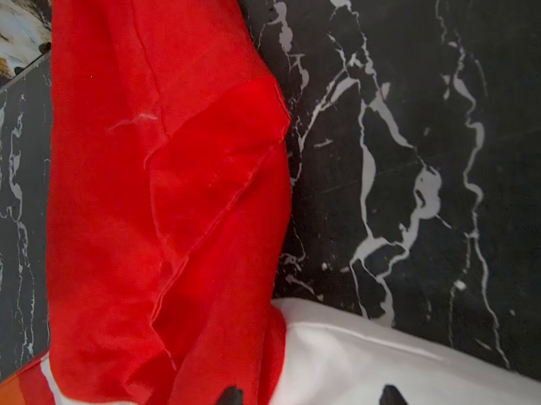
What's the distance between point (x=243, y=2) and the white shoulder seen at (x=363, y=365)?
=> 7.9 in
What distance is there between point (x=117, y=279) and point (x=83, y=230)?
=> 1.2 in
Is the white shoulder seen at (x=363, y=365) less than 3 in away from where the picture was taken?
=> no
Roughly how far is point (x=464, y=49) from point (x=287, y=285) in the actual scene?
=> 5.2 in
